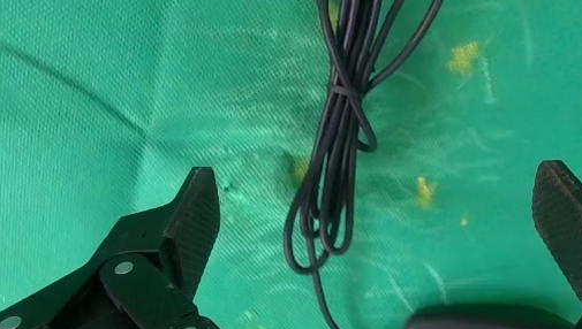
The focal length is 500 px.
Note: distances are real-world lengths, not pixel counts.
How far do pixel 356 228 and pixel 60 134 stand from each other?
116 millimetres

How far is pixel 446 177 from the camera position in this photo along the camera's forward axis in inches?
8.22

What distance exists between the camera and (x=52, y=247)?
0.190 meters

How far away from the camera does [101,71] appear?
172mm

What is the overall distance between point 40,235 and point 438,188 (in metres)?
0.153

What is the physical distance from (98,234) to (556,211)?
15.5cm

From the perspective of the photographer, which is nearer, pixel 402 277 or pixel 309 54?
pixel 309 54

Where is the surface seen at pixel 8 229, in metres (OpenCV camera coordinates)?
(-0.097, 0.022, 0.185)

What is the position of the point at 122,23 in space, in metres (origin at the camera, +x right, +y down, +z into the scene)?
(-0.054, -0.046, 0.168)

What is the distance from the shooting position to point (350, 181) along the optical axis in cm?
17.8

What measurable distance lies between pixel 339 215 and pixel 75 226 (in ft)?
0.310

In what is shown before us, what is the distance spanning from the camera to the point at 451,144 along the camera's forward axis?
0.668 ft

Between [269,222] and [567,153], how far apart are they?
13.7cm

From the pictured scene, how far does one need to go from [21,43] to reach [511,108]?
0.594 feet

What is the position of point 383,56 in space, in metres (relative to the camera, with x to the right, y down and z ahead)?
(0.035, -0.041, 0.186)

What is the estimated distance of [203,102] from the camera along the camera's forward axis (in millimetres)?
180

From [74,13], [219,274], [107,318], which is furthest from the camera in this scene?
[219,274]

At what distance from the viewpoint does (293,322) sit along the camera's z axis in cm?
22.0

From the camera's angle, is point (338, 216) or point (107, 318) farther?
point (338, 216)

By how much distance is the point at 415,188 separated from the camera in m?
0.208

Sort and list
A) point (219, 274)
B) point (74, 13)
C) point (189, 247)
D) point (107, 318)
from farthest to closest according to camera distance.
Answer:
point (219, 274)
point (74, 13)
point (189, 247)
point (107, 318)

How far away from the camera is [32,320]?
94 mm
